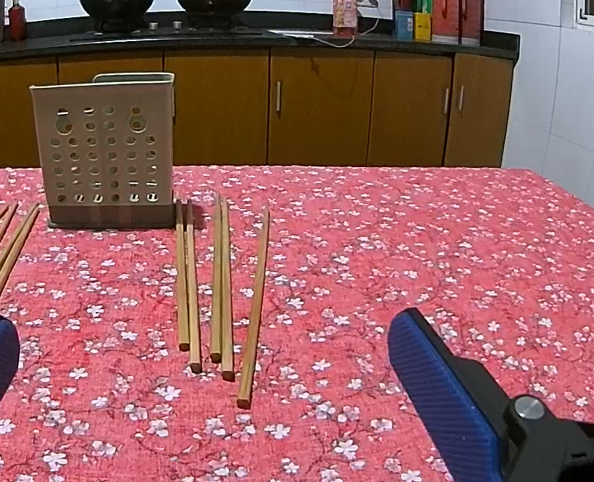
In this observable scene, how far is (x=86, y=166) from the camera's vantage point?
14.81 inches

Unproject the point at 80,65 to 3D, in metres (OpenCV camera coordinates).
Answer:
(-0.730, -0.601, 1.308)

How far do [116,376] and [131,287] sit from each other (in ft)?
0.320

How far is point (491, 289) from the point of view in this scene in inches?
14.40

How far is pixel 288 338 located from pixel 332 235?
164mm

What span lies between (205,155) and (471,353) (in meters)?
1.436

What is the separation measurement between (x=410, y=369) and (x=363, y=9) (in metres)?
2.287

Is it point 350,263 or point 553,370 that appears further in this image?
point 350,263

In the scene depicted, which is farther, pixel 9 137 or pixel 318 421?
pixel 9 137

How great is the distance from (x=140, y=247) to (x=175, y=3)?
5.951 feet

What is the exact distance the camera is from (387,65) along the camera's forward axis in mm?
1623

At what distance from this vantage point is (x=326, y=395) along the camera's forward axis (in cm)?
25.4

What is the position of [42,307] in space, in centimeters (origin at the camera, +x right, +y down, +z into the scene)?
(-18.2, 5.3, 28.6)

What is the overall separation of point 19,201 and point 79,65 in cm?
111.7

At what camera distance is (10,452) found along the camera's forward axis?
6.92 inches

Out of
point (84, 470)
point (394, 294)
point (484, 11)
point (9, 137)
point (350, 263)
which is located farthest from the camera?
point (484, 11)

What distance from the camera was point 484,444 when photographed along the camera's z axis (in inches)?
2.94

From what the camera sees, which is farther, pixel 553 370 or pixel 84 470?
pixel 553 370

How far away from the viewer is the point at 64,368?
239mm

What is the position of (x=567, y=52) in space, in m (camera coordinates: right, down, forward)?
(1.159, -0.701, 1.466)

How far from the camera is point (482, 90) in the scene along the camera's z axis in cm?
179.2

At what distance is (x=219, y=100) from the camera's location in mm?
1510

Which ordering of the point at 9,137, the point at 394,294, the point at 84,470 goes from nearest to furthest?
the point at 84,470 → the point at 394,294 → the point at 9,137
